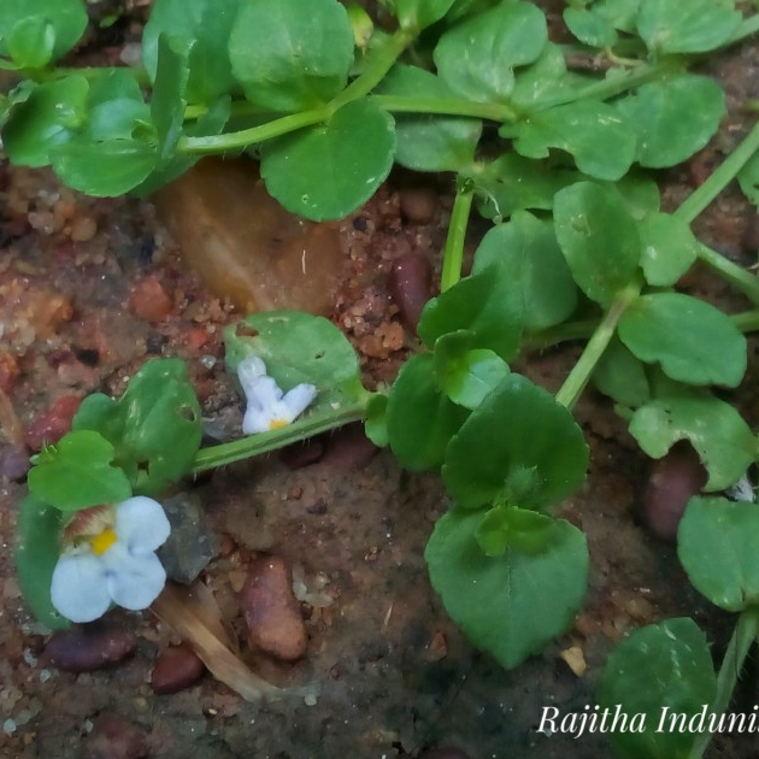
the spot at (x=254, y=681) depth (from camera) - 12.3 cm
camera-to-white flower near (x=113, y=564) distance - 11.7 cm
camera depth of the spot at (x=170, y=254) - 13.6 cm
